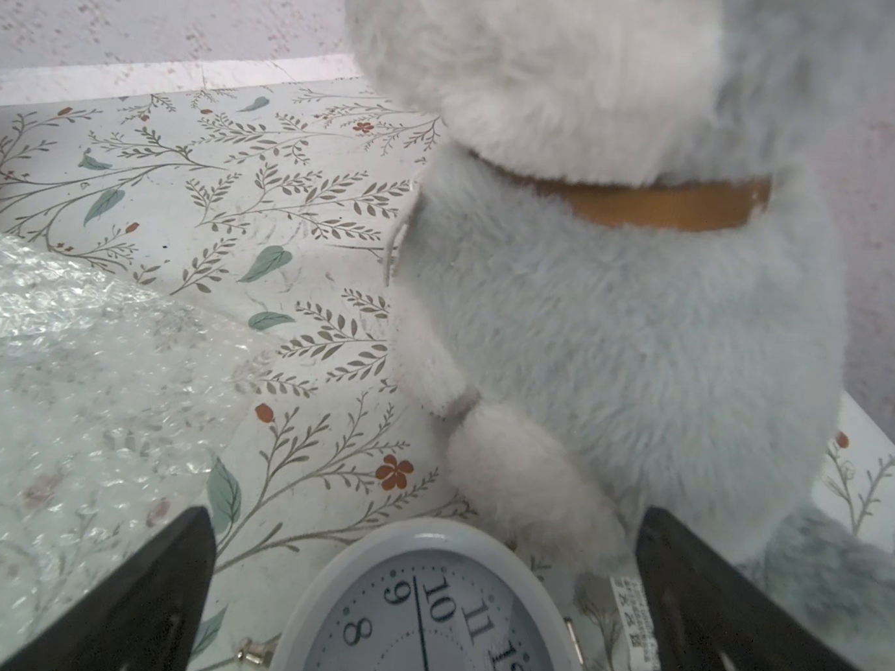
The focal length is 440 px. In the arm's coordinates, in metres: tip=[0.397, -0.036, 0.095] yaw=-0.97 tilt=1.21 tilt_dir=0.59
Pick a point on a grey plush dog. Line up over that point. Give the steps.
Grey plush dog: pixel (637, 50)
Going straight down, the gripper lands at: (423, 581)
Offset right in the image ≈ 0.028 m
Offset up in the image ≈ 0.040 m
Image right, in the arm's axes = (cos(yaw), sin(yaw)) = (cos(-0.97), sin(-0.97)) = (0.565, -0.825)
Image up, in the arm's axes = (-sin(yaw), cos(yaw)) = (0.825, 0.565)
Move = offset right · image right + offset up · image up = 0.028 · (0.565, -0.825) + 0.040 · (0.825, 0.565) = (0.049, -0.001) m
Goal = tip + move = (0.397, -0.036) + (0.049, -0.001) = (0.446, -0.037) m
Distance to move = √(0.049² + (-0.001)²) = 0.049 m
Lined up before moving (within 0.02 m)? 0.049 ≥ 0.02, so no
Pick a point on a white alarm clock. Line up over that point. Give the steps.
White alarm clock: pixel (425, 607)
Going straight down, the gripper lands at: (423, 581)
Offset right in the image ≈ 0.000 m
Offset up in the image ≈ -0.006 m
Image right, in the arm's axes = (cos(yaw), sin(yaw)) = (cos(-0.97), sin(-0.97)) = (0.565, -0.825)
Image up, in the arm's axes = (-sin(yaw), cos(yaw)) = (0.825, 0.565)
Move = offset right · image right + offset up · image up = 0.000 · (0.565, -0.825) + (-0.006) · (0.825, 0.565) = (-0.005, -0.003) m
Goal = tip + move = (0.397, -0.036) + (-0.005, -0.003) = (0.392, -0.039) m
Distance to move = √((-0.005)² + (-0.003)²) = 0.006 m
Lined up before moving (within 0.02 m)? 0.006 < 0.02, so yes
